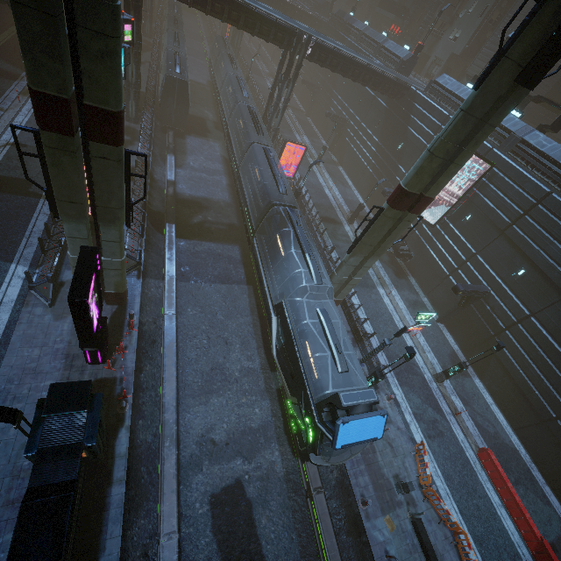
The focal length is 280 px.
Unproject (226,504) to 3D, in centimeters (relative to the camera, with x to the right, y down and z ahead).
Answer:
(-240, 997, 1248)

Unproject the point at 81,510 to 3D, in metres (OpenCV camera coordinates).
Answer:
(-7.08, 8.21, 10.01)

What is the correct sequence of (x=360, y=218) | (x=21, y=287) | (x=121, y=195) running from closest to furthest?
(x=121, y=195), (x=21, y=287), (x=360, y=218)

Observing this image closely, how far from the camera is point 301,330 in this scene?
47.7ft

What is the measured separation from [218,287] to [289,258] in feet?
20.1

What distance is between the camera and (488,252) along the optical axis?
22438mm

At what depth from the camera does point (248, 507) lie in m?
12.7

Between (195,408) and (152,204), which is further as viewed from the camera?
(152,204)

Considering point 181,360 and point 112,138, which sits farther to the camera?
point 181,360

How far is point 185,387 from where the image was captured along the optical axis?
14938 mm

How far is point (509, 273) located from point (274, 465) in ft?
69.6

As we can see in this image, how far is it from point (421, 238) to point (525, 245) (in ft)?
28.6

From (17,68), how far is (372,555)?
44637 mm

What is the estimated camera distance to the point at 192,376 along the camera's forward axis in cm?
1541

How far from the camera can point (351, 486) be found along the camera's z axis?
13.9 metres

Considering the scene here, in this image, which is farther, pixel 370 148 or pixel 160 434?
pixel 370 148

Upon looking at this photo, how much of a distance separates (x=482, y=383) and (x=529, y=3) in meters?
40.3

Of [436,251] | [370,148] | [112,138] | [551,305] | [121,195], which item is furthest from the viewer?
[370,148]

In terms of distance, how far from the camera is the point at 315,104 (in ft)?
160

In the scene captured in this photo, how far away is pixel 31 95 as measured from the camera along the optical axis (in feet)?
25.1

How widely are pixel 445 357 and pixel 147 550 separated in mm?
22289

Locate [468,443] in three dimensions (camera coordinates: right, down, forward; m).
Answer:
(12.13, 10.55, 18.09)

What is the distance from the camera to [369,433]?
11555 mm
